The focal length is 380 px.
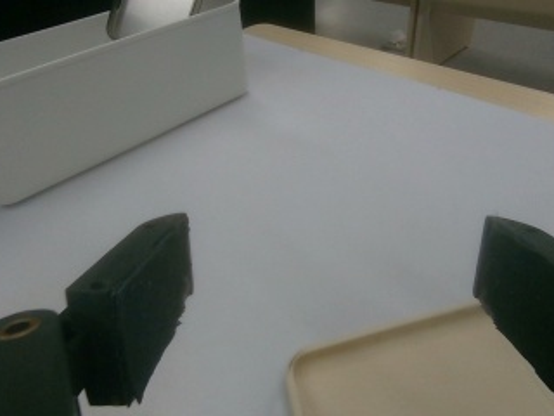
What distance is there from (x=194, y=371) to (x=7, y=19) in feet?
2.445

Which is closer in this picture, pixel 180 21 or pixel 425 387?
pixel 425 387

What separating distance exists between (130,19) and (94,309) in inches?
16.09

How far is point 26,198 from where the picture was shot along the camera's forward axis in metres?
0.324

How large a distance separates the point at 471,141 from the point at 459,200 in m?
0.079

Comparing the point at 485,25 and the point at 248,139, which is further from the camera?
the point at 485,25

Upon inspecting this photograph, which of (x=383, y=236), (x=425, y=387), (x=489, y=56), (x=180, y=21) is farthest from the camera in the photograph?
(x=489, y=56)

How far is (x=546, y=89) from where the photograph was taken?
5.281 feet

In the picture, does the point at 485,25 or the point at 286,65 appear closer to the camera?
the point at 286,65

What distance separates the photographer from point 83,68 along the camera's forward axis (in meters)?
0.299

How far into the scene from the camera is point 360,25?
2230mm

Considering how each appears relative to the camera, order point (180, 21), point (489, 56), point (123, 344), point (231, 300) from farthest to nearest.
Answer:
1. point (489, 56)
2. point (180, 21)
3. point (231, 300)
4. point (123, 344)

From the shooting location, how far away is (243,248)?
256 millimetres

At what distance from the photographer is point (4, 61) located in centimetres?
35.7

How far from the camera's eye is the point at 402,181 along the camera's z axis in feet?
0.938

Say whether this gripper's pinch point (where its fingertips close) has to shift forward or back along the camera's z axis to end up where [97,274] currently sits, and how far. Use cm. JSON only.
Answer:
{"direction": "back", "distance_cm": 4.3}

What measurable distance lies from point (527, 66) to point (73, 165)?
213.2 cm

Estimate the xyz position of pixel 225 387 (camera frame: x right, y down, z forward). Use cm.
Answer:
(-2.5, 9.0, 19.0)

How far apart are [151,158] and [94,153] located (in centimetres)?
4.7

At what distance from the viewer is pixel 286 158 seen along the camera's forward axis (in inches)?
12.78

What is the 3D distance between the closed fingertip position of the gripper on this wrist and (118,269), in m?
0.061

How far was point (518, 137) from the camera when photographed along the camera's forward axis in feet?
1.009

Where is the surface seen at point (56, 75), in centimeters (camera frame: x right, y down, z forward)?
(-16.4, -9.9, 28.9)

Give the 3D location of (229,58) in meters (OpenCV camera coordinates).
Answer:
(-0.046, -0.148, 0.375)

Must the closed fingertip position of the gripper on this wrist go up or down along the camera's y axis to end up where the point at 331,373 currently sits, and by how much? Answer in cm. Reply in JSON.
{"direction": "down", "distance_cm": 7.6}

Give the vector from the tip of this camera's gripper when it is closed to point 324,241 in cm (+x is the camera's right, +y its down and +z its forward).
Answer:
(1.7, 1.6, 14.0)
